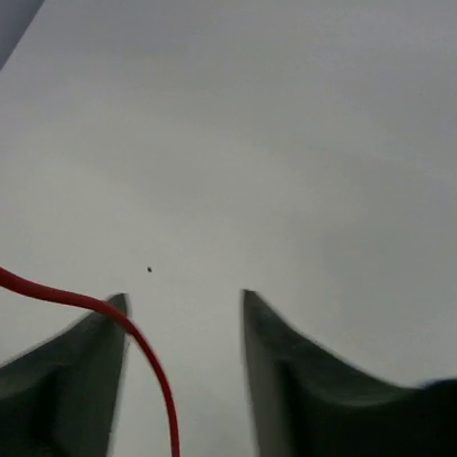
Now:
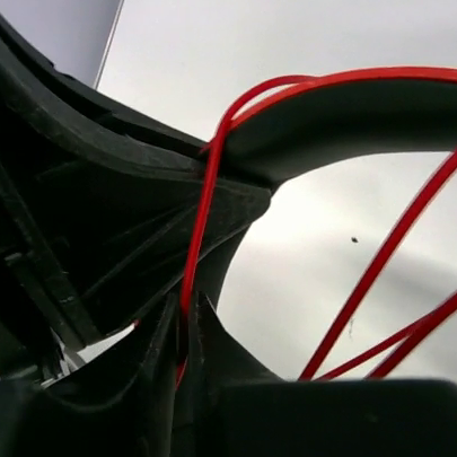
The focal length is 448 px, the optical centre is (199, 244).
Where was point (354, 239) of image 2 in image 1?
[150, 269]
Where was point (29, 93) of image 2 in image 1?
moved
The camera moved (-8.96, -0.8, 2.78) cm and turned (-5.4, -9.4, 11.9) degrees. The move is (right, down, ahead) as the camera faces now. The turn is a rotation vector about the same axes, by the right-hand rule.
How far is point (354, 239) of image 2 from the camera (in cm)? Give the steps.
Same point in image 1: (150, 269)
Lens distortion: small
With the camera's turn undone = (150, 269) rotated by (5.4, 9.4, -11.9) degrees = (225, 229)
Disparity in x = 225 − 354 = -129 px
Pixels from centre = 225 − 199 = 26 px
Depth = (focal length × move right − pixels from centre × move ahead) / disparity = (448 × (-8.96) − 26 × 2.78) / (-129) = (-4014.08 − 72.28) / (-129) = -4086.36 / (-129) = 31.7 cm
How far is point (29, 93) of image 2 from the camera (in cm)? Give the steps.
Same point in image 1: it moved, so can't triangulate
Depth by eye ≈ 8.7 cm
